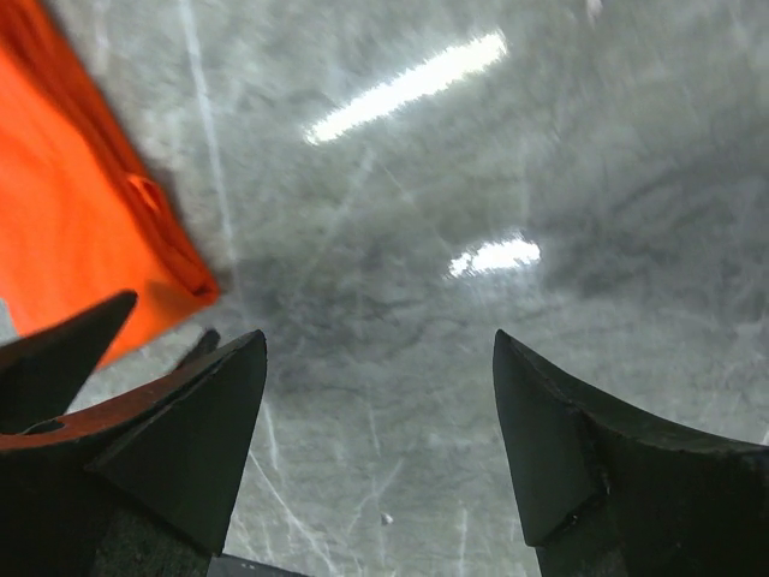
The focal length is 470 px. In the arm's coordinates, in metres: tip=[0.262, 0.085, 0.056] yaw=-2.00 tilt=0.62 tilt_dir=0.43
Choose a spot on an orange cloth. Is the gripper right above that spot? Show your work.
Orange cloth: pixel (89, 228)
Spot straight below the gripper: (441, 282)
Gap right in the image ~ -0.195 m
Gap up in the image ~ -0.004 m
Image right, in the arm's axes = (cos(yaw), sin(yaw)) = (cos(-2.00), sin(-2.00)) = (-0.416, -0.909)
Image up, in the arm's axes = (-sin(yaw), cos(yaw)) = (0.909, -0.416)
Move = gap right * image right + gap up * image up = -0.195 * (-0.416, -0.909) + (-0.004) * (0.909, -0.416) = (0.077, 0.179) m
Target = tip + move = (0.262, 0.085) + (0.077, 0.179) = (0.339, 0.264) m
Distance to move = sqrt(0.077**2 + 0.179**2) = 0.195 m
Lined up (within 0.02 m)? 0.195 >= 0.02, so no
